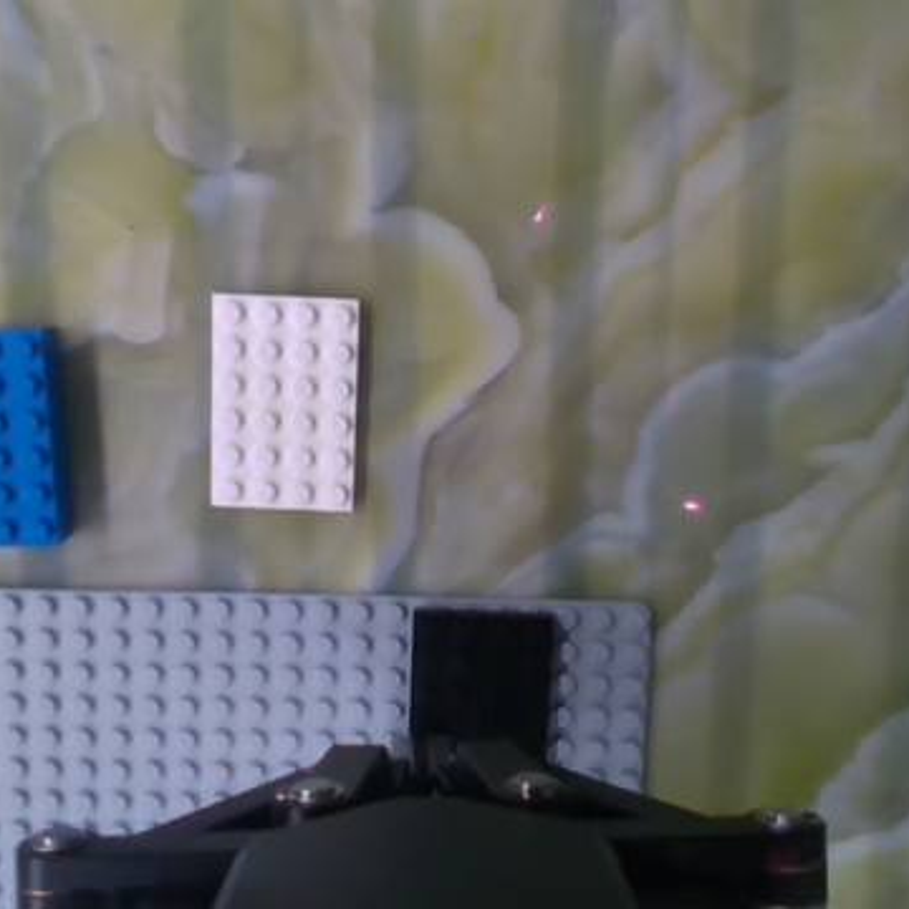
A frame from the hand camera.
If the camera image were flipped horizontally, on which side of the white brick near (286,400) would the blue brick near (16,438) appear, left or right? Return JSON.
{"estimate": "right"}

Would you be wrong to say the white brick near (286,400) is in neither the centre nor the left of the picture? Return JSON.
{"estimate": "yes"}

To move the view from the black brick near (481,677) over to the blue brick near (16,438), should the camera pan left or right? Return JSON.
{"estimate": "left"}

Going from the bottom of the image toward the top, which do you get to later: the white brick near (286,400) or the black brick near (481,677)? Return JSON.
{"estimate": "the white brick"}

